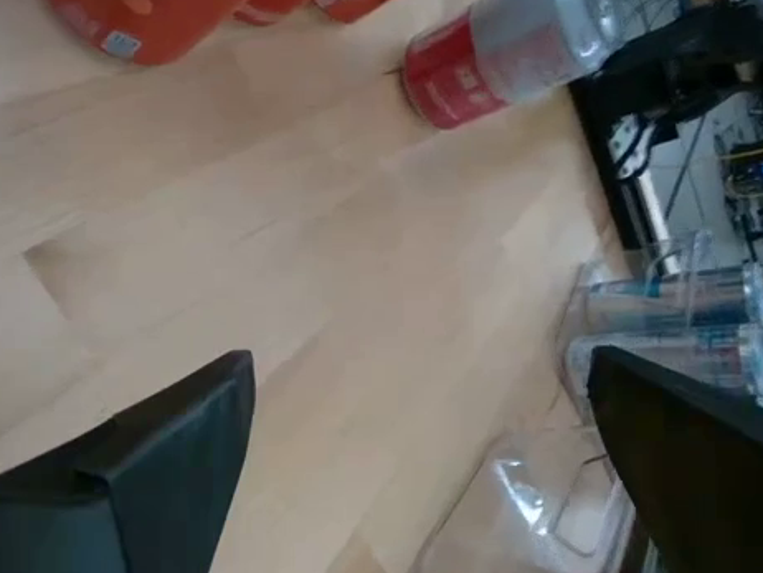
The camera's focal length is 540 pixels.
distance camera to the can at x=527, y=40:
29.2 centimeters
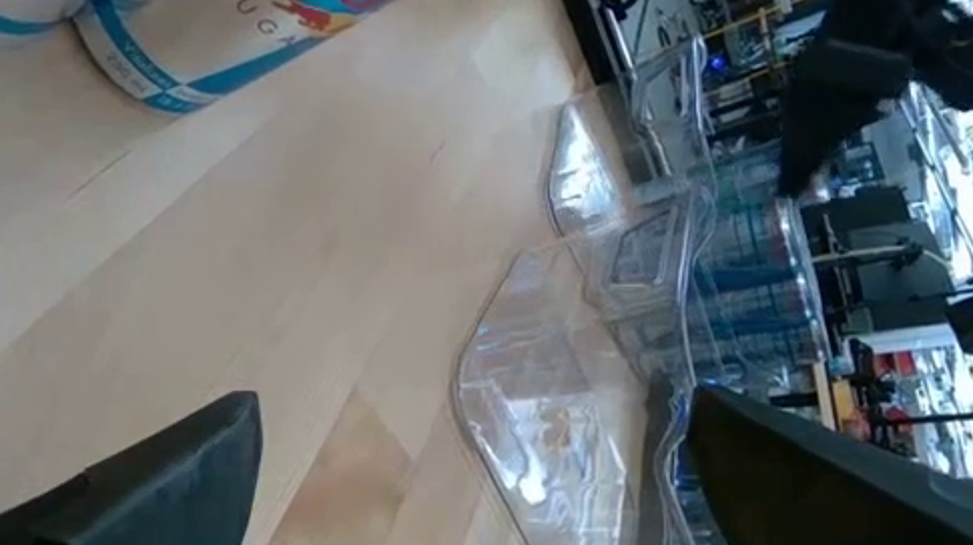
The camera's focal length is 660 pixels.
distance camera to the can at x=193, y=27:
16.4 centimeters
